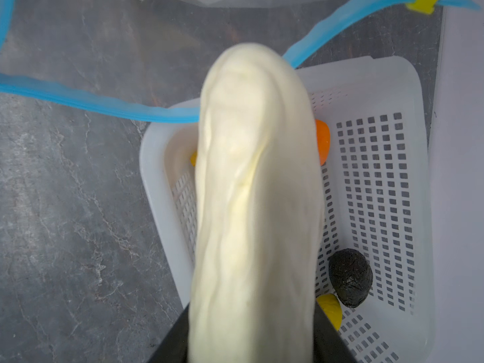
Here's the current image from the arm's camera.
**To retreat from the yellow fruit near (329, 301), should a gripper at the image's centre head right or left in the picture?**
left

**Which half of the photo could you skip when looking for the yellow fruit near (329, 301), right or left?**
left

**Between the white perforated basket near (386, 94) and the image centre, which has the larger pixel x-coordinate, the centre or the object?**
the object

